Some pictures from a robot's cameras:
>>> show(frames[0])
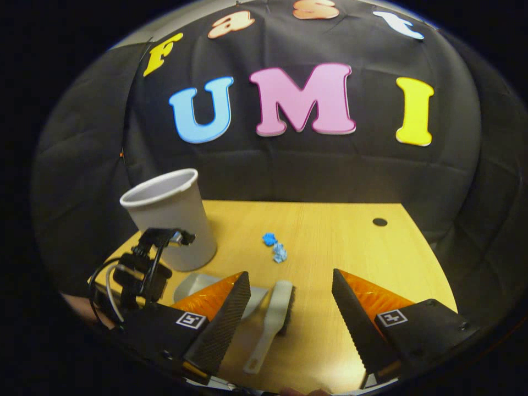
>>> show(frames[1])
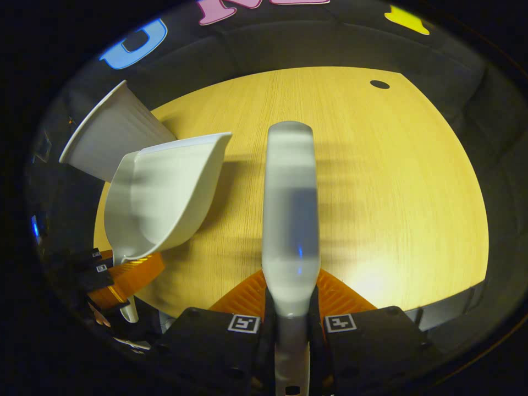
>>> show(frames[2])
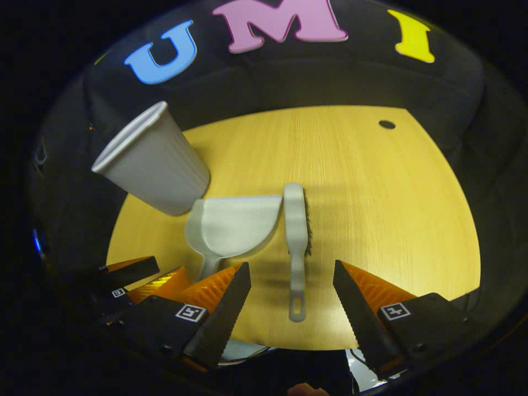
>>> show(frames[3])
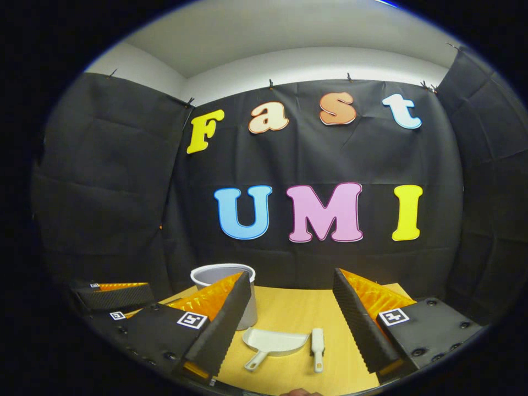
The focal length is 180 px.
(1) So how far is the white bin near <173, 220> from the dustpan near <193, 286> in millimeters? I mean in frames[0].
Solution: 187
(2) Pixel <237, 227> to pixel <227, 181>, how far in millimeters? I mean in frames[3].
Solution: 214
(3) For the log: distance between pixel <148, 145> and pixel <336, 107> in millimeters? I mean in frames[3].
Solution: 967
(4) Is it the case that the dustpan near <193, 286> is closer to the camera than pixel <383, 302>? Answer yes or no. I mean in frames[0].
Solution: No.
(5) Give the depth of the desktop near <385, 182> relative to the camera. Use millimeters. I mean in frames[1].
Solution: 209
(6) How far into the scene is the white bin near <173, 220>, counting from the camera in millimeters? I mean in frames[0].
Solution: 349
